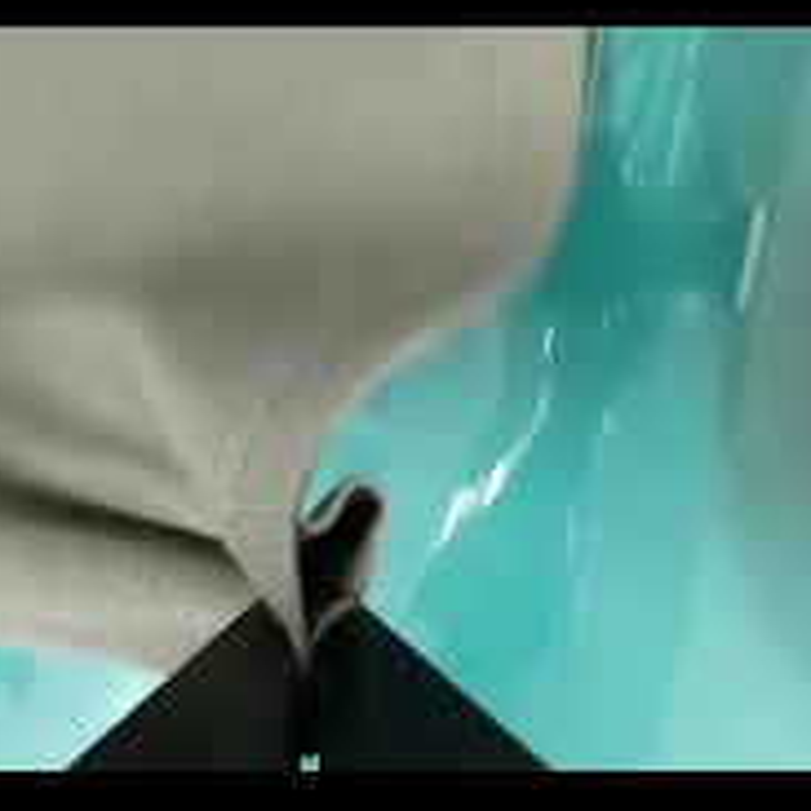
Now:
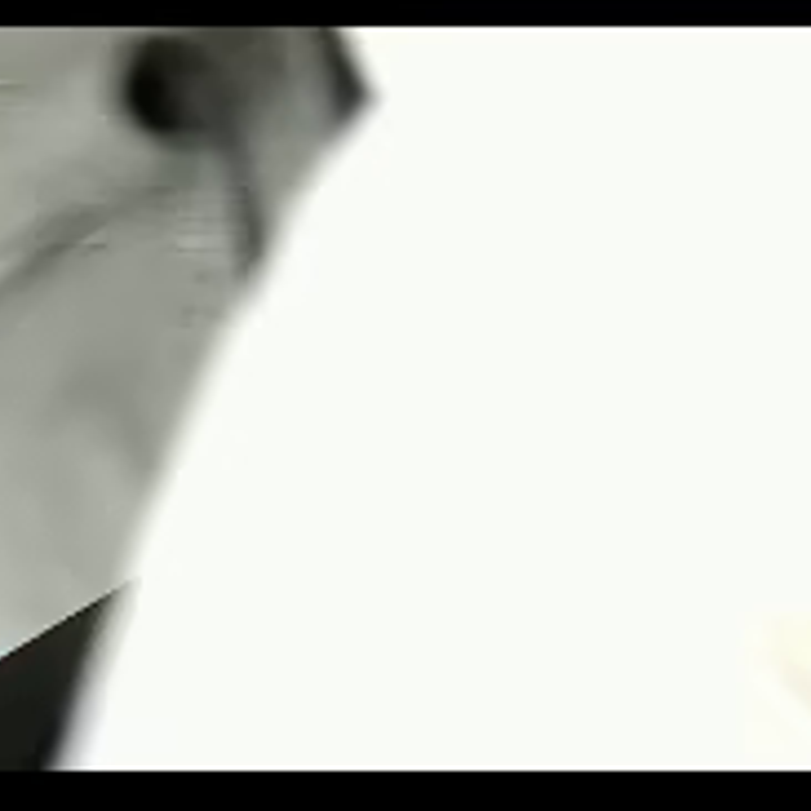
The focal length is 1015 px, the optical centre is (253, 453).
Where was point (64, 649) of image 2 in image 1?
on the gripper
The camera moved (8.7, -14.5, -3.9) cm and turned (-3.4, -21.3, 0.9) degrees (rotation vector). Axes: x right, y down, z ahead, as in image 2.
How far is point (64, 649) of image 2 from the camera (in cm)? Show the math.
Match in image 1: it moves with the camera, so can't triangulate
Depth by eye ≈ 13.7 cm
